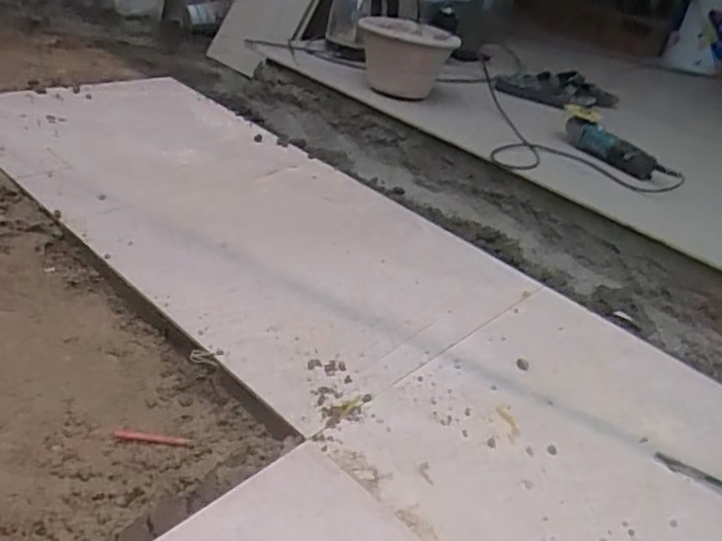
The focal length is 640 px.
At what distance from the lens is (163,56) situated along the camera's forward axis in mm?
1901

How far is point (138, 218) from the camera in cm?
110.0

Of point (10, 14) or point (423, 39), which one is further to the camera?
point (10, 14)

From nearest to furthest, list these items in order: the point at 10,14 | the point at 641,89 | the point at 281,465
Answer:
the point at 281,465, the point at 10,14, the point at 641,89

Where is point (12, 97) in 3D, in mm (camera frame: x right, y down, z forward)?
(-708, -352, 1310)

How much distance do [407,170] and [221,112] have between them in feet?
1.593

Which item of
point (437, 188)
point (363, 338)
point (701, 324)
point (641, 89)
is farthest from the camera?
point (641, 89)

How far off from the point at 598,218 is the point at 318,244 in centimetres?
59.0

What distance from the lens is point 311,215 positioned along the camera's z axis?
1.235m

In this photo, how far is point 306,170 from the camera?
4.571 ft

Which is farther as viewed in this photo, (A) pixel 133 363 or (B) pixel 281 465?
(A) pixel 133 363

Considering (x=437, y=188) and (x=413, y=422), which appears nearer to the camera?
(x=413, y=422)

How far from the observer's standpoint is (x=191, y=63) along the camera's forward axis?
1891mm

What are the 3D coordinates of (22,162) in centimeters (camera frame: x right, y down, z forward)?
(-60.7, -19.3, 115.3)

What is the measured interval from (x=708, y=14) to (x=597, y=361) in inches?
81.54

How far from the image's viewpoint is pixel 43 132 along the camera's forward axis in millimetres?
1255

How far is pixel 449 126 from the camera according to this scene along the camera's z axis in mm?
1487

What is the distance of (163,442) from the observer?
77.6 centimetres

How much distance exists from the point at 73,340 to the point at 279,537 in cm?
44.2

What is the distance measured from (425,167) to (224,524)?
1.026 meters

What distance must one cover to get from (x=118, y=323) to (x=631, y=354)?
2.599 ft

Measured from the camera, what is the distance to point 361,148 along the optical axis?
5.154ft

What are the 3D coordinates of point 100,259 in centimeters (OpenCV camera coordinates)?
(-39.9, -1.7, 98.3)
